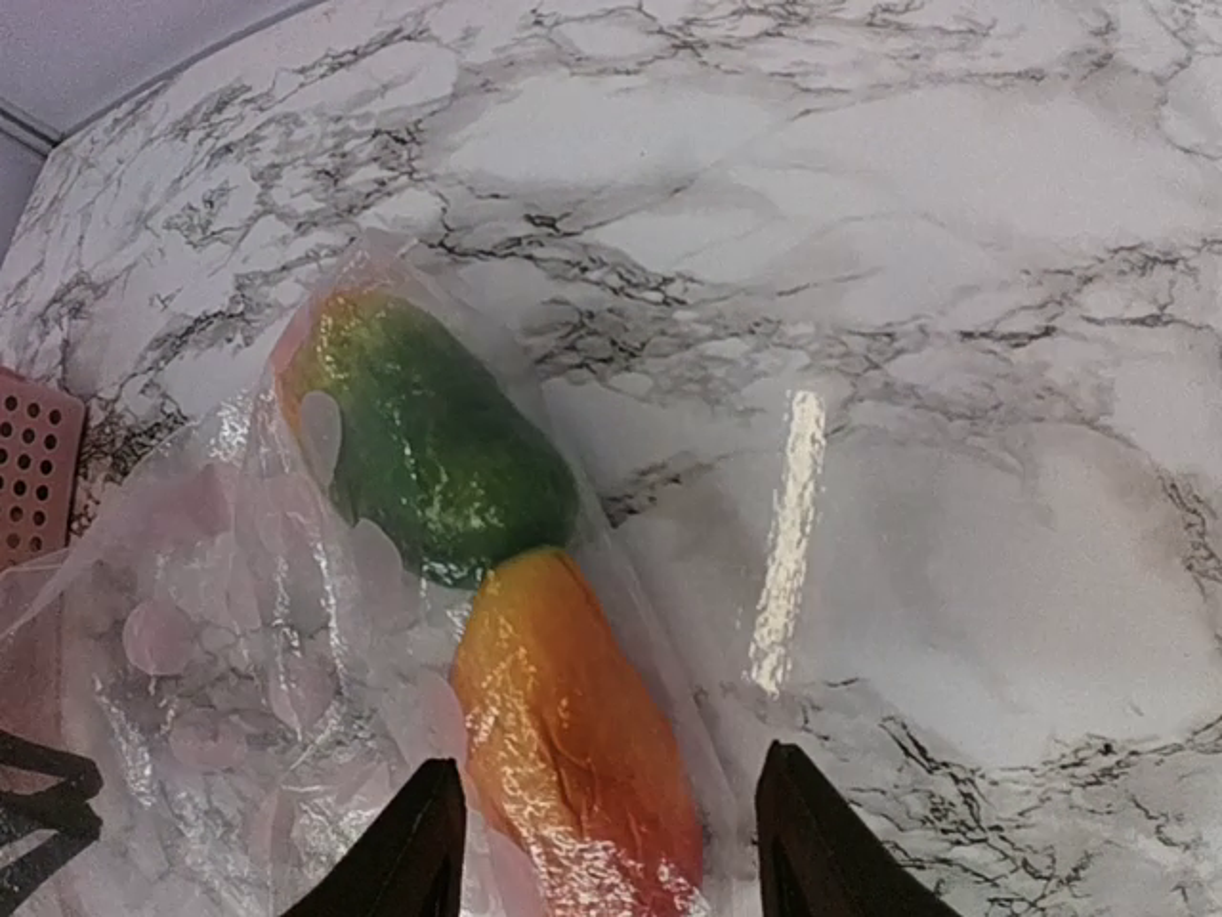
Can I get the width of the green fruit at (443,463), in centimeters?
~5.3 cm.

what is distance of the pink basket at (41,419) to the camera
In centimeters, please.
~28.2 cm.

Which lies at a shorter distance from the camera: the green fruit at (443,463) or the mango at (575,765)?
The mango.

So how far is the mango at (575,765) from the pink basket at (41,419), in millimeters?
~360 mm.

